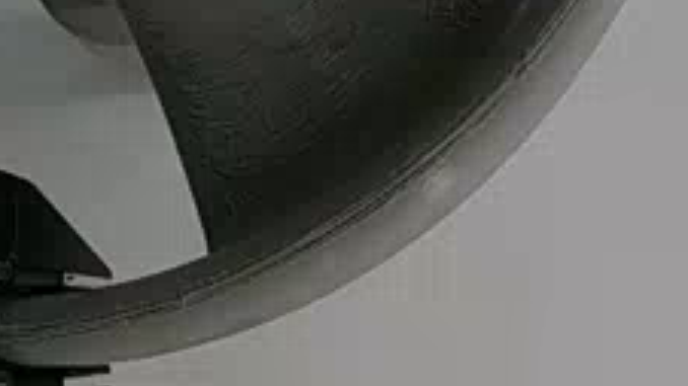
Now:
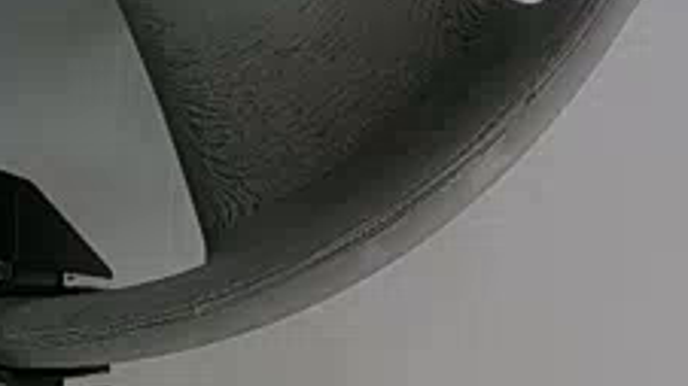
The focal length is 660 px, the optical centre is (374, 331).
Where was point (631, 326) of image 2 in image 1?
[440, 373]
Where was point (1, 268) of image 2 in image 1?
on the gripper
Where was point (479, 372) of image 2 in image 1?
out of view
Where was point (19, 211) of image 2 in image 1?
on the gripper
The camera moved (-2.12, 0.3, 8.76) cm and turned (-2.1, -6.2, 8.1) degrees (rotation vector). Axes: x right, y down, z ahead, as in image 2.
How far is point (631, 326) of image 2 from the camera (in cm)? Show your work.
Match in image 1: (440, 373)
Lens distortion: small
With the camera's turn undone = (440, 373) rotated by (2.1, 6.2, -8.1) degrees = (517, 334)
Disparity in x = 517 - 631 = -114 px
Pixels from centre = 517 - 374 = 143 px
Depth = (focal length × move right - pixels from centre × move ahead) / disparity = (660 × (-2.12) - 143 × 8.76) / (-114) = (-1399.2 - 1252.68) / (-114) = -2651.88 / (-114) = 23.3 cm
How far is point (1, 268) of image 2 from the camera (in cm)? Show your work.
Match in image 1: it moves with the camera, so can't triangulate
Depth ≈ 11.2 cm
